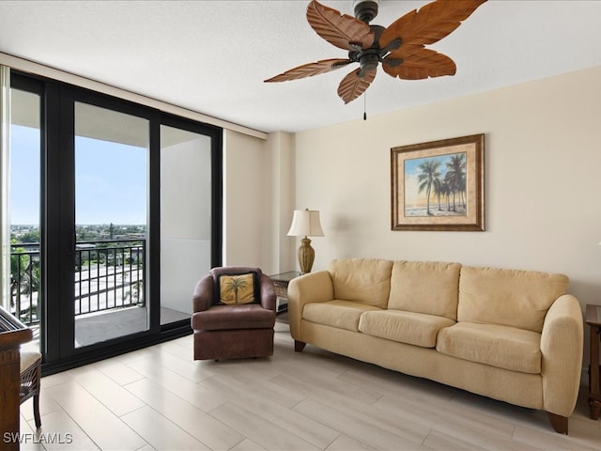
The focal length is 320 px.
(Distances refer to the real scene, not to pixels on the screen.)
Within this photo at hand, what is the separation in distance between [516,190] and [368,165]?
4.95ft

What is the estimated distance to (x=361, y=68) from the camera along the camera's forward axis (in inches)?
68.2

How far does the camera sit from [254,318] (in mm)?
2947

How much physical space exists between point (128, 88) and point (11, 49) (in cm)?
85

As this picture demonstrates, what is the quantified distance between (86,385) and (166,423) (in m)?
0.95

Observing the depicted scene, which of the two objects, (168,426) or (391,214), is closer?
(168,426)

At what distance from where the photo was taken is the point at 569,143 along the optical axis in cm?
269

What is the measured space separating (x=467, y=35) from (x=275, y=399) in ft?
9.23

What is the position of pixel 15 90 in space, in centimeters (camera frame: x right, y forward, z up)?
(-234, 266, 111)

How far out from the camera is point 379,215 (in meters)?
3.74

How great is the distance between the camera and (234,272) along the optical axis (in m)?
3.50

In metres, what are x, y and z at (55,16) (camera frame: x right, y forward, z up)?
(-1.48, 1.96, 1.27)

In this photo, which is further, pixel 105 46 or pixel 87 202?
pixel 87 202

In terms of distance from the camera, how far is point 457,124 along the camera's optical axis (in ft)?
10.6

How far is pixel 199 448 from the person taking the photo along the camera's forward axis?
71.0 inches

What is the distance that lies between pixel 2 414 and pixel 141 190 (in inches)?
106

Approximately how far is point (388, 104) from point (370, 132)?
0.43m

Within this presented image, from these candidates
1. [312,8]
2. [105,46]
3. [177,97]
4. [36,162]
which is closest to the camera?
[312,8]

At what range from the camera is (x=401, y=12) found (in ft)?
6.34

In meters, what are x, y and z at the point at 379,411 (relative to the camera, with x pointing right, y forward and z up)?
(0.54, 2.20, -1.26)

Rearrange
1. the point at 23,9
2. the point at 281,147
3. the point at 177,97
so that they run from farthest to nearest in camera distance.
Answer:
the point at 281,147
the point at 177,97
the point at 23,9

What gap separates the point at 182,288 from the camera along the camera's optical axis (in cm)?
448

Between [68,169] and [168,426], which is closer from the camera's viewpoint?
[168,426]
